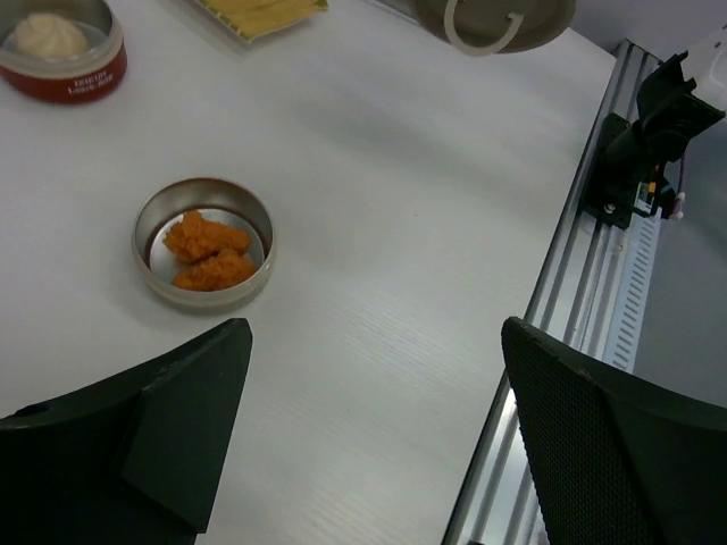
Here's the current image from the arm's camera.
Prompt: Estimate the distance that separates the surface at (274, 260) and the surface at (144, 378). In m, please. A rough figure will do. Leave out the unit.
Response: 0.29

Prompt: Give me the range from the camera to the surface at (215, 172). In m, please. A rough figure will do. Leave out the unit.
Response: 0.44

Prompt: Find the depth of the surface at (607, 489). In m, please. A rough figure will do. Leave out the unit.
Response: 0.08

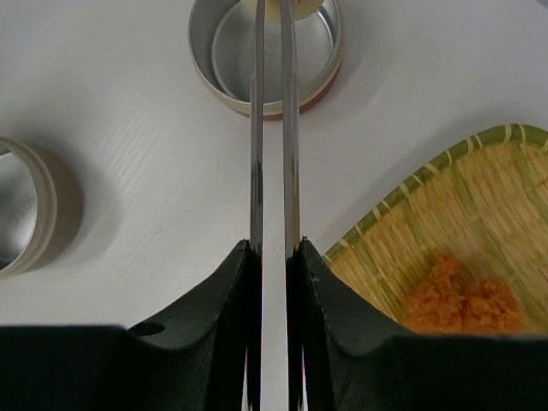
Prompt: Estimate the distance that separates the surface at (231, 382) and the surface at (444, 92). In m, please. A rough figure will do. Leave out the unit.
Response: 0.32

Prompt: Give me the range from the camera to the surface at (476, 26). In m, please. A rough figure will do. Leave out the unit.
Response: 0.32

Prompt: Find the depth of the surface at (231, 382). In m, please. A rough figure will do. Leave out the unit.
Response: 0.06

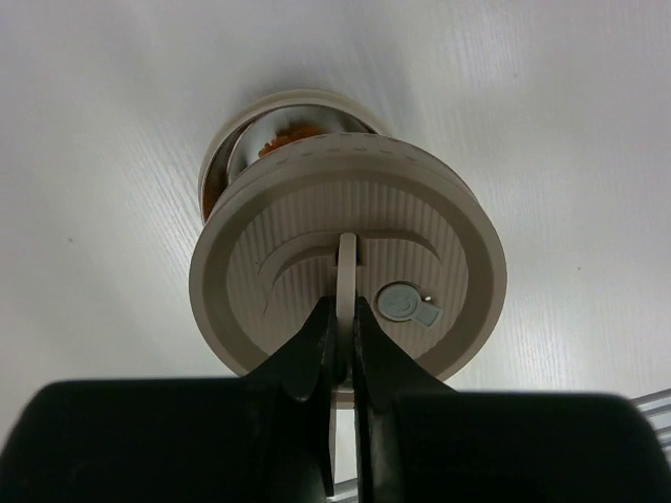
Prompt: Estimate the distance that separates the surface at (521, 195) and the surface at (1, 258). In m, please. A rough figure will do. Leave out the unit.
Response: 0.35

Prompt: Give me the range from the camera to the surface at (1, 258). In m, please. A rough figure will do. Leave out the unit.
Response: 0.27

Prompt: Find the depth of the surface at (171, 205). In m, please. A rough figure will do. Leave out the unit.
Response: 0.26

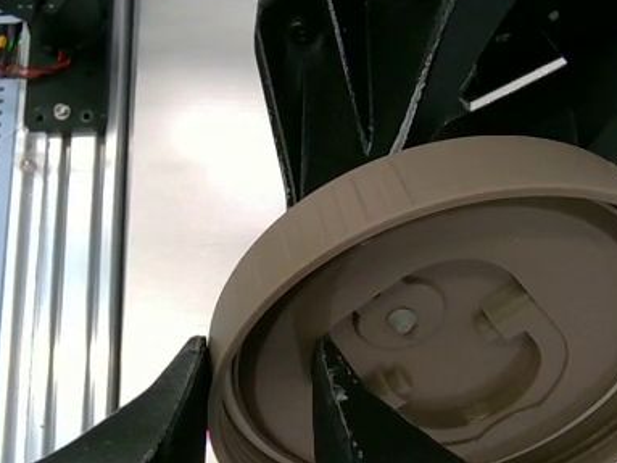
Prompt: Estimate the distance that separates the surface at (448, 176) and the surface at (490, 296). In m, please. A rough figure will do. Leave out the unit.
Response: 0.04

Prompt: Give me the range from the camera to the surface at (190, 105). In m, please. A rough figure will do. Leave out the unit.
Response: 0.54

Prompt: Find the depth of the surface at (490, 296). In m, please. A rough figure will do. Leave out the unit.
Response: 0.15

